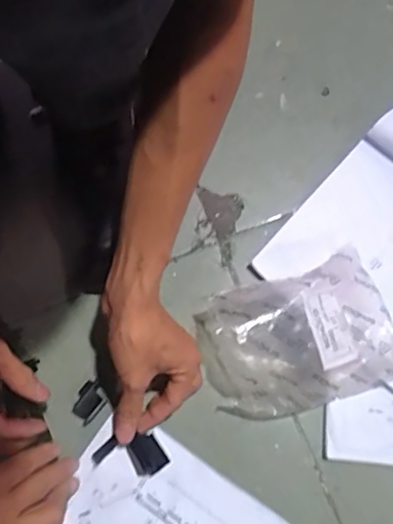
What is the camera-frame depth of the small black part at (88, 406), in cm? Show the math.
Edge pixels: (101, 386), (76, 416)
True span parallel to the image plane ≈ 3.9 cm
Apparent span = sqrt((101 - 76)^2 + (416 - 386)^2) = 39 px
Focal length ≈ 540 px
Depth = focal length * true span / apparent span = 540 * 3.9 / 39 = 54.0 cm
